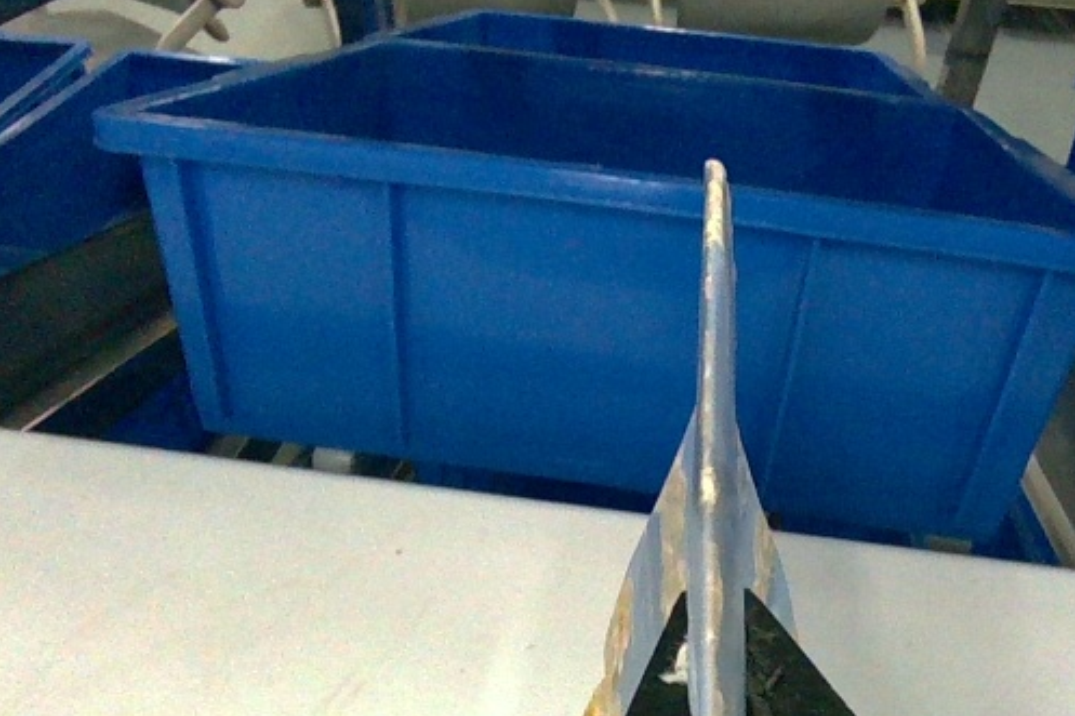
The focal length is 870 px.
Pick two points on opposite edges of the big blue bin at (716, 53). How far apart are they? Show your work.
Physical size ≈ 48.2 cm
Endpoints: (437, 21), (918, 77)
Size in pixels = √((918 − 437)² + (77 − 21)²) = 484 px
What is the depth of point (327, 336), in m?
0.424
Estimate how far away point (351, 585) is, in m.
0.348
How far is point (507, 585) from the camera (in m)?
0.352
